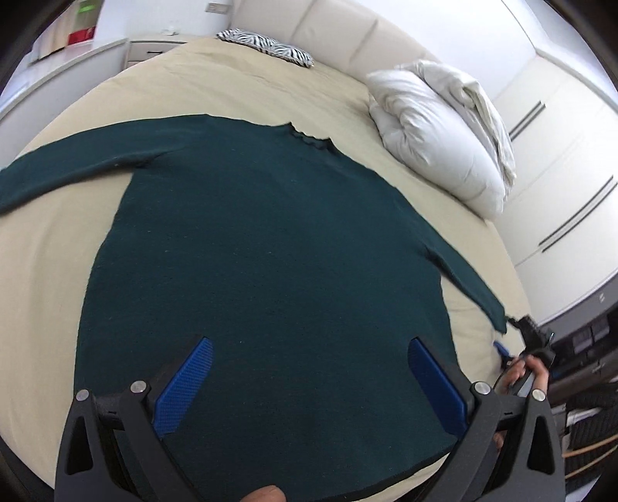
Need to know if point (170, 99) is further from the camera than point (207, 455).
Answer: Yes.
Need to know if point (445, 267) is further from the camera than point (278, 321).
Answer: Yes.
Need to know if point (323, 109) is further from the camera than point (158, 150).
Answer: Yes.
